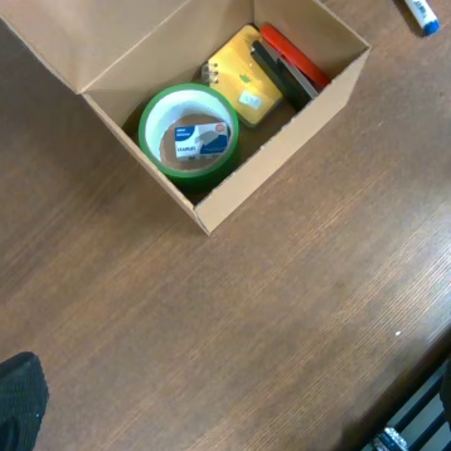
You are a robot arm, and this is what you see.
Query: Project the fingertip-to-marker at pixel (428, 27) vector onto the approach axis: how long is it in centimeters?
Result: 39.7 centimeters
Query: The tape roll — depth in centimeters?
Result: 38.4 centimeters
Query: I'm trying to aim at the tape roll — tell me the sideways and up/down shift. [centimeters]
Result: 5.7 centimeters to the left, 1.1 centimeters up
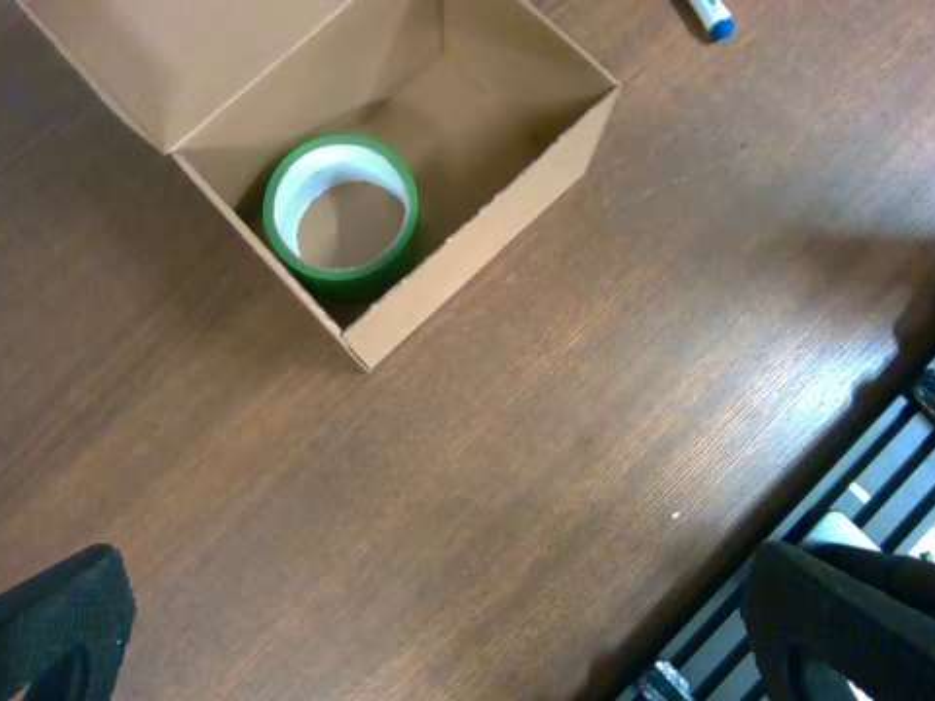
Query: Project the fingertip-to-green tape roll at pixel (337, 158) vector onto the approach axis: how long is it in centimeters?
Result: 32.7 centimeters
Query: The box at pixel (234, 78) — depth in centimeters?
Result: 32.6 centimeters
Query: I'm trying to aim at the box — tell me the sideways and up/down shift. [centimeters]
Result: 10.9 centimeters to the left, 5.6 centimeters up
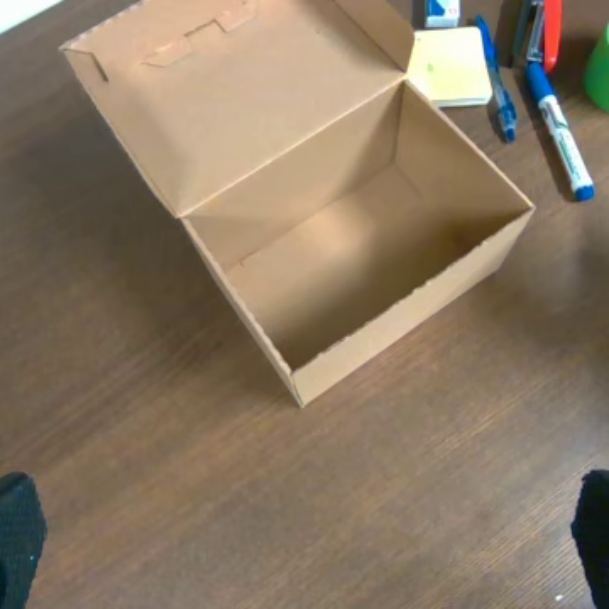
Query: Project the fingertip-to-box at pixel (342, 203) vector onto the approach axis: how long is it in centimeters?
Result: 39.2 centimeters
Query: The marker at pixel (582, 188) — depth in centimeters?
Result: 45.0 centimeters
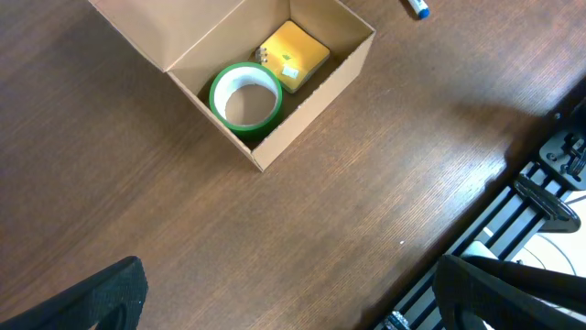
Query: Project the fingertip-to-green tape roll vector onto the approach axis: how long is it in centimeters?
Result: 32.4 centimeters
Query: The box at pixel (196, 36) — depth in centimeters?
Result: 32.8 centimeters
